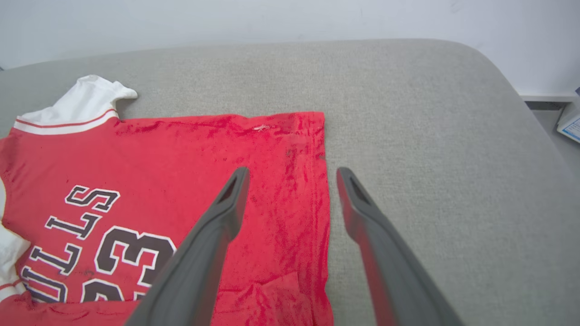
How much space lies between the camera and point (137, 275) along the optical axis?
0.199 meters

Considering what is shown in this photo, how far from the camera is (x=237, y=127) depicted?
0.861 feet

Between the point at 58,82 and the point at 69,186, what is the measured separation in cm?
27.5

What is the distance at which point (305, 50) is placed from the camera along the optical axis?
1.234ft

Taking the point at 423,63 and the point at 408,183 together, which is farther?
the point at 423,63

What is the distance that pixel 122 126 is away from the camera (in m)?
0.287

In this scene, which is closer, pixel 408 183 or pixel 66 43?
pixel 408 183

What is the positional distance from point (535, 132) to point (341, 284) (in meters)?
0.305

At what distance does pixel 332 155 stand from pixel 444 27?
20.72 inches

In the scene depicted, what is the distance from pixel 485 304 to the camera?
17.3cm

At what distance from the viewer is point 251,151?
0.251m

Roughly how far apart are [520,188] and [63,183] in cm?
50.7

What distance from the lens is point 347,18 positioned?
51.8 centimetres

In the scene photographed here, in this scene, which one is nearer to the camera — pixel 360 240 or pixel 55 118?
pixel 360 240

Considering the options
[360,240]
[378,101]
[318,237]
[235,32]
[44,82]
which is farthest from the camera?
[235,32]

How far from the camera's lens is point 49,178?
257mm

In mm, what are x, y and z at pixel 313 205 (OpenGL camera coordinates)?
(24, -43, -217)

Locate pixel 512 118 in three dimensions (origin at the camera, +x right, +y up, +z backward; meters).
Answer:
(0.286, 0.056, -0.270)

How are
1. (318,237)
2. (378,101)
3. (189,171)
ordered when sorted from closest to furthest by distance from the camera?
(318,237) → (189,171) → (378,101)

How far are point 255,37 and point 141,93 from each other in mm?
349

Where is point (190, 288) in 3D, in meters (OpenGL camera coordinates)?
(-0.026, -0.034, -0.058)

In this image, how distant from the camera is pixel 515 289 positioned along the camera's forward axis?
0.574ft

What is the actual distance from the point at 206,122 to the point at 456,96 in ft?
1.077
